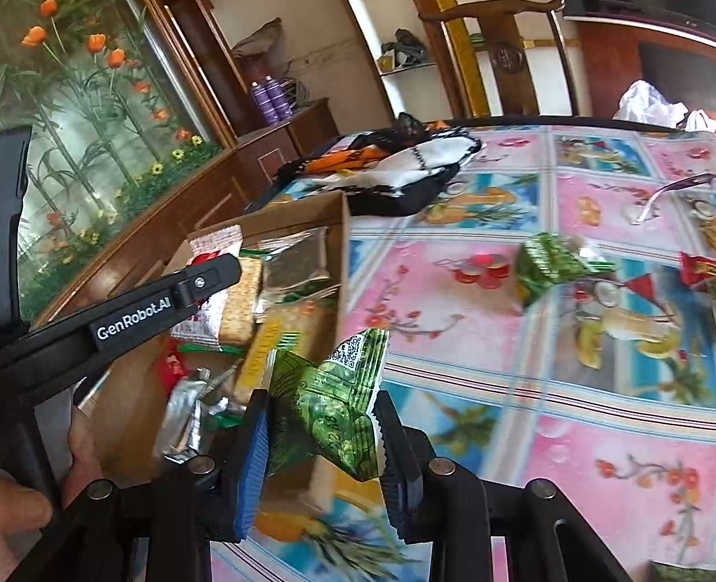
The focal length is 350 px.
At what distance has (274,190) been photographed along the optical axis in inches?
21.61

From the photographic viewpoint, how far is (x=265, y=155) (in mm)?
1359

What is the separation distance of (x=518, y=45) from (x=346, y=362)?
109.9cm

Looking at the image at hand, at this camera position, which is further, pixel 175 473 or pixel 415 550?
pixel 415 550

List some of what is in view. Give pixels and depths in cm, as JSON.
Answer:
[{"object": "crumpled green snack packet", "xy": [334, 400], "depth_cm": 10.4}, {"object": "flowered tablecloth", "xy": [576, 428], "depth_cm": 14.4}]

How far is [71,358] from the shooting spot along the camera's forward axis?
0.255ft

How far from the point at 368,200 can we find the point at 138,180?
104.0 centimetres

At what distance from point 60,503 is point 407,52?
156.0 cm

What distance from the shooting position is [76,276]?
2.563 ft

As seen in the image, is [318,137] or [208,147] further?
[318,137]

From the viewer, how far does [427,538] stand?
6.4cm

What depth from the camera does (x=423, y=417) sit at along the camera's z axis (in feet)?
0.60

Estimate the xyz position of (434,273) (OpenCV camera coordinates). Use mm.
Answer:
(61, -14, 270)

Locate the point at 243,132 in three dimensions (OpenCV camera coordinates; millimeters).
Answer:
(-522, -760, 1460)

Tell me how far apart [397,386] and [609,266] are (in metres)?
0.18

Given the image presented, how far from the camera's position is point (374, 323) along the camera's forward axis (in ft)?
0.82

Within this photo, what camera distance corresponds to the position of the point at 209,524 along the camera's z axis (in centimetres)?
5.7

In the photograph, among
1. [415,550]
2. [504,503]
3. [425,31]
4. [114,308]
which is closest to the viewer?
[504,503]
